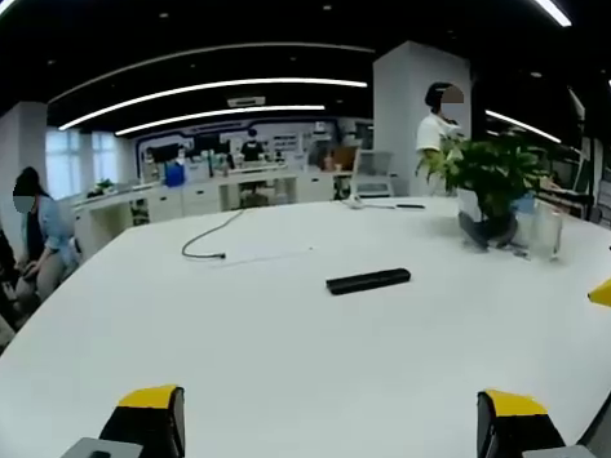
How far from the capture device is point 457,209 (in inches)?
38.60

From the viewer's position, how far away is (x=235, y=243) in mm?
705

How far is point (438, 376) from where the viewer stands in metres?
0.238

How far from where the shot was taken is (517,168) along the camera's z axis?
551mm

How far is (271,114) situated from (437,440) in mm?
5055

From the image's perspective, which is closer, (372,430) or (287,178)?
(372,430)

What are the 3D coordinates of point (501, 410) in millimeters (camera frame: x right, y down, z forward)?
(70, 65, 63)

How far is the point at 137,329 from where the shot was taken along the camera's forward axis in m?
0.345

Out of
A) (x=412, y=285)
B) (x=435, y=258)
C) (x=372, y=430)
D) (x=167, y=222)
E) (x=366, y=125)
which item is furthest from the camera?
(x=366, y=125)

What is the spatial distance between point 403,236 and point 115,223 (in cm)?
284.0

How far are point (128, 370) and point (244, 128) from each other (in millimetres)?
4777

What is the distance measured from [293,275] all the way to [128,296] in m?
0.339

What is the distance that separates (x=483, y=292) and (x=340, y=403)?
324 millimetres

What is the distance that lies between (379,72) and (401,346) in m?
3.582

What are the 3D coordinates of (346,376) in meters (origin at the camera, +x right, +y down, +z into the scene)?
(0.042, 0.157, 0.260)

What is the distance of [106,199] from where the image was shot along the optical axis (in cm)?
202.5

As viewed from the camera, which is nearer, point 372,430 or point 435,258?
point 372,430

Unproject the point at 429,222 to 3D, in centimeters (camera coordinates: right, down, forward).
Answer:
(39.3, -2.6, 80.9)

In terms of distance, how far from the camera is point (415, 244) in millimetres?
627

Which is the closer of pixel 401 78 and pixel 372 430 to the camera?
pixel 372 430

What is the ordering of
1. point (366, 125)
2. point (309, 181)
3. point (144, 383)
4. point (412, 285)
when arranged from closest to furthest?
point (144, 383)
point (412, 285)
point (309, 181)
point (366, 125)

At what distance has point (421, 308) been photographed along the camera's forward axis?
36.8cm

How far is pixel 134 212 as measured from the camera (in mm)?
2724
